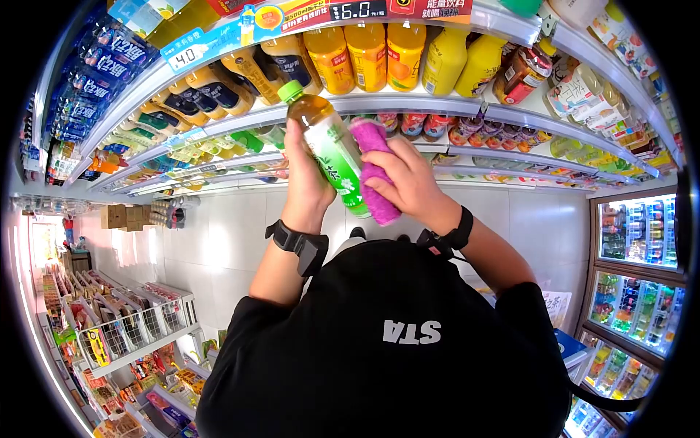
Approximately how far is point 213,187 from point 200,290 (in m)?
0.98

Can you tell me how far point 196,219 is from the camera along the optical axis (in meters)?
1.54

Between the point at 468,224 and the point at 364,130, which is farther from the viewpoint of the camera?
the point at 468,224

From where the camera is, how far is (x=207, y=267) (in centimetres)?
156.4

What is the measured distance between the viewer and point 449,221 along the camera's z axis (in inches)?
12.21

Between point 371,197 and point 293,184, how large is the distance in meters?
0.10

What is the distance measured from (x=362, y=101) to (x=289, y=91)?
23.1cm

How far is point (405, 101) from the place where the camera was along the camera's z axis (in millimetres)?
416

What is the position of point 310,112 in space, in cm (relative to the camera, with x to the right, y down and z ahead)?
(-4.9, -13.1, 24.7)

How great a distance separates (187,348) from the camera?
131.9cm

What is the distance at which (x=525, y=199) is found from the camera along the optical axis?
3.865 ft

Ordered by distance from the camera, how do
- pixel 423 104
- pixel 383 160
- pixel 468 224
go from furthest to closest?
1. pixel 423 104
2. pixel 468 224
3. pixel 383 160

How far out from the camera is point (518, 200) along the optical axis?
1208 mm

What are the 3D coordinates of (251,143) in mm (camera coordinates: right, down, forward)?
(-319, -249, 639)

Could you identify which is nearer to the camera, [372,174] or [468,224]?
[372,174]

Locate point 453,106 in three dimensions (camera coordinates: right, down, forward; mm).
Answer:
(233, -259, 419)

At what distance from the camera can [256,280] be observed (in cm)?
34.9

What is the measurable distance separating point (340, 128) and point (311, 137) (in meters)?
0.04

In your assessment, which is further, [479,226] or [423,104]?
[423,104]

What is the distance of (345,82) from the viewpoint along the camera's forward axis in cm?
35.9

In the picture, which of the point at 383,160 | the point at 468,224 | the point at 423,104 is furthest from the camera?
the point at 423,104

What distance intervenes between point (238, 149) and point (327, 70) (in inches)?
19.90

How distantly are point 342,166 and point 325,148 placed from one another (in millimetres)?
32
